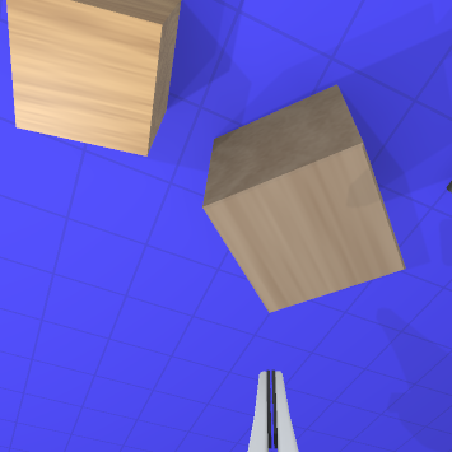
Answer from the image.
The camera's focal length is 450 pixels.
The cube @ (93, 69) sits 4.5 inches from the gripper's fingertips.
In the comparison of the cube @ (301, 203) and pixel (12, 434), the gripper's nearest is the cube @ (301, 203).
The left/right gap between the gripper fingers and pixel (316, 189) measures 0.7 inches right.
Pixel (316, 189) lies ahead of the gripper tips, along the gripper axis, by 2.2 inches.
